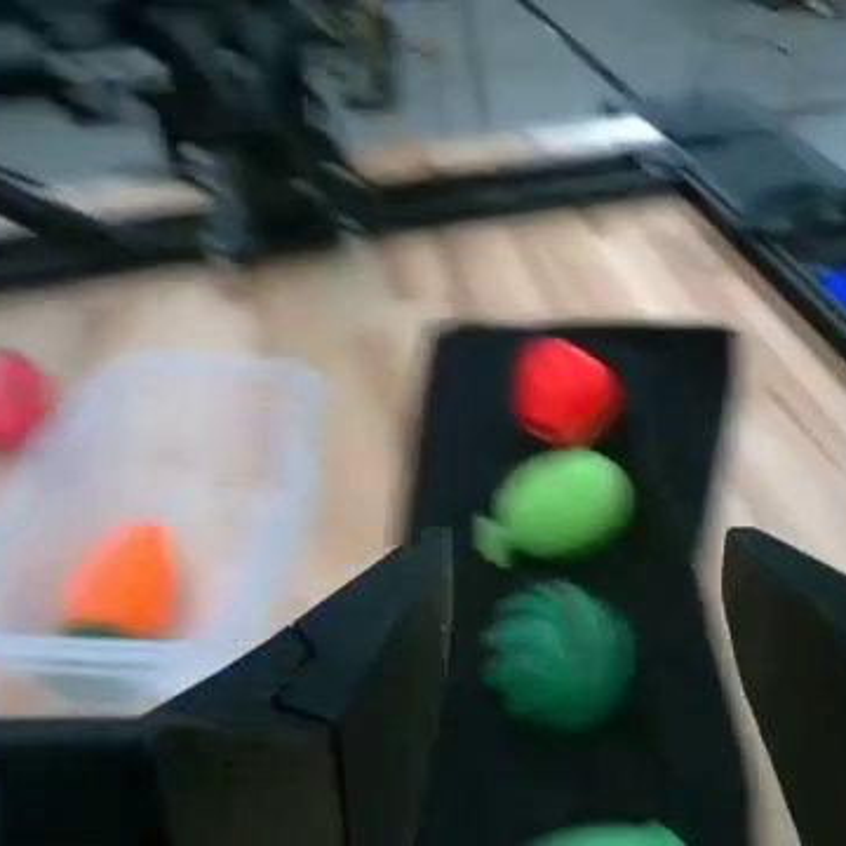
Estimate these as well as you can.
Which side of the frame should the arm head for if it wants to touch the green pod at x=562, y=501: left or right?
Right

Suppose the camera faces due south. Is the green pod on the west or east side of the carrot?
West

